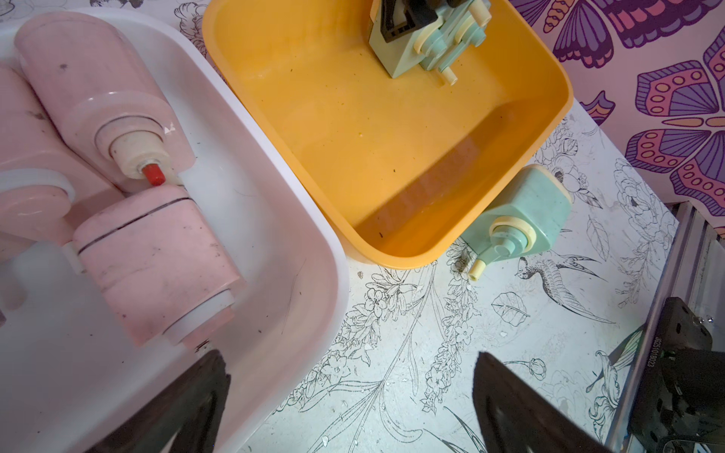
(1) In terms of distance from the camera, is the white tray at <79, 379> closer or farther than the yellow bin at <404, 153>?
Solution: closer
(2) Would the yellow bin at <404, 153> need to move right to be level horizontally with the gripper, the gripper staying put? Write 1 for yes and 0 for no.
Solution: 0
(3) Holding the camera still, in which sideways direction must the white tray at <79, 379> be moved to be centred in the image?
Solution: right
